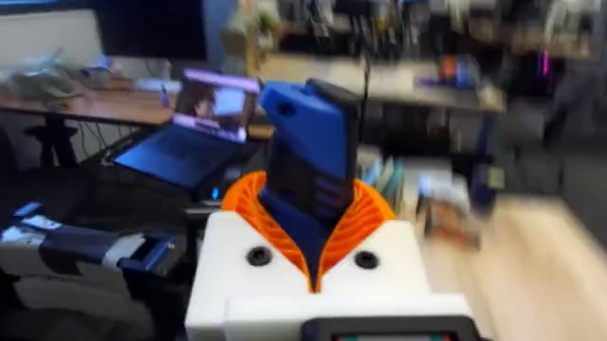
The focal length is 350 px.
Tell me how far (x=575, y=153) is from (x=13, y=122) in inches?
170.80

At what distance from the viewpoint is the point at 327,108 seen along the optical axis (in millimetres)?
157

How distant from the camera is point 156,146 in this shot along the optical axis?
1.052m

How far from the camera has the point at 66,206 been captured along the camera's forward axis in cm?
144.3

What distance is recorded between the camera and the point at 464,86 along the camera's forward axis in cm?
234.3

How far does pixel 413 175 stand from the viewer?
1016 mm

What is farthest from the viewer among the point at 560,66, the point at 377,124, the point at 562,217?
the point at 560,66

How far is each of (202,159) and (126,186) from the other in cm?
168.7

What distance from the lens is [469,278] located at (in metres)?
0.646

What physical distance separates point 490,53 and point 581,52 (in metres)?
1.457

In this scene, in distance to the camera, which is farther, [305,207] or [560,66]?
[560,66]

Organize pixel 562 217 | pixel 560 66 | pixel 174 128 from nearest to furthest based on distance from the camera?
pixel 562 217 < pixel 174 128 < pixel 560 66

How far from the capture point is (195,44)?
174.7cm

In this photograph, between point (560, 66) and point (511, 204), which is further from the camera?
point (560, 66)

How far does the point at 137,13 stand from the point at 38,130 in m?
0.752

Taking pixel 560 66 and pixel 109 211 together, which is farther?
pixel 560 66

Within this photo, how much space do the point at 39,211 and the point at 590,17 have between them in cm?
563.5

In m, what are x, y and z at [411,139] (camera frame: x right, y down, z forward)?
(0.801, -0.201, 2.687)

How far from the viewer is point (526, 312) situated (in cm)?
58.1

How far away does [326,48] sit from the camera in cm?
422.7

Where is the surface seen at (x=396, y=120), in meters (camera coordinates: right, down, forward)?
(0.767, -0.387, 2.983)

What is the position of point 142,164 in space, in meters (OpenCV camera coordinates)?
(-0.463, -0.004, 0.972)

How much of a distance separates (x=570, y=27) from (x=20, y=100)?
5547 millimetres
